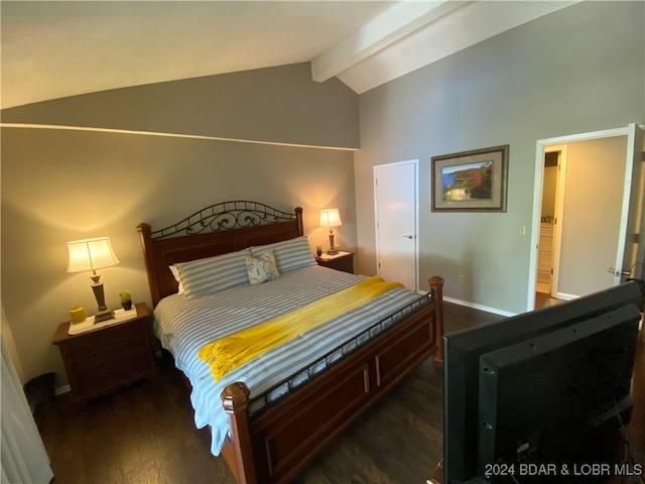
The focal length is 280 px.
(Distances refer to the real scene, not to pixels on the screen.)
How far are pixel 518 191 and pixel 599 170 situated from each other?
3.84 feet

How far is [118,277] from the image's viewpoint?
269 centimetres

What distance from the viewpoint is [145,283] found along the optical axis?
2.83 metres

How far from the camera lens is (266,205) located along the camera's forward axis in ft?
12.1

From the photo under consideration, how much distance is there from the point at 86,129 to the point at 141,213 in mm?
812

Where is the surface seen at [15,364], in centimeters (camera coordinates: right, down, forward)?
(-251, 100, 227)

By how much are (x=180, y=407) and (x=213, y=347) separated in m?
0.93

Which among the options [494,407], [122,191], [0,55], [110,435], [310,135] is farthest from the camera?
[310,135]

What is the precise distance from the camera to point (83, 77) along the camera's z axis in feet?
6.33

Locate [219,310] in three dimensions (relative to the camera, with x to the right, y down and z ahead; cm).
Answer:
(-86, 57, 231)

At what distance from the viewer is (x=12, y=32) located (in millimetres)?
1204

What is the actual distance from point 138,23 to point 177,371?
2743 millimetres

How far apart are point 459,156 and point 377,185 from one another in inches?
51.4

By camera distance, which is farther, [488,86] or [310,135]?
[310,135]

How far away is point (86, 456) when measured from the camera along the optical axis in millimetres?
1844

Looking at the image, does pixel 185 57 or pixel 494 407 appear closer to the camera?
pixel 494 407

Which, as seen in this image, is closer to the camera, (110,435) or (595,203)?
(110,435)

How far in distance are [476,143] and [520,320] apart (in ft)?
10.7

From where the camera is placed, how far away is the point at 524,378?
24.9 inches

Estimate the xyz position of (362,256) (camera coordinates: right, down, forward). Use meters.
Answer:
(0.71, 0.26, 4.98)

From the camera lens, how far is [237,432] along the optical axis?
125cm

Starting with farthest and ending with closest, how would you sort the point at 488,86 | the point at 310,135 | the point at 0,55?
the point at 310,135
the point at 488,86
the point at 0,55

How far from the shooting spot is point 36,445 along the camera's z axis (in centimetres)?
162
